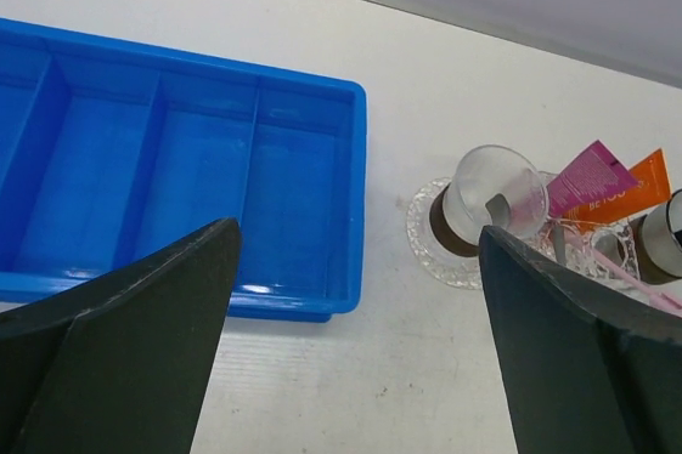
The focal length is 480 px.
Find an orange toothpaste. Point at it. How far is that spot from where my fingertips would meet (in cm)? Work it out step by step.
Where the fingertips would meet: at (357, 234), depth: about 14.9 cm
Orange toothpaste: at (652, 191), depth: about 37.8 cm
Forward = object depth - fingertip depth = 37.8 - 14.9 = 22.9 cm
Right of the fingertips: about 22.7 cm
Down from the fingertips: about -0.7 cm
Distance = sqrt(forward^2 + right^2 + down^2) = sqrt(22.9^2 + 22.7^2 + (-0.7)^2) = 32.3 cm
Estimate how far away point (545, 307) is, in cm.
9.1
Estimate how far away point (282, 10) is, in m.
0.540
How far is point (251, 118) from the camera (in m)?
0.460
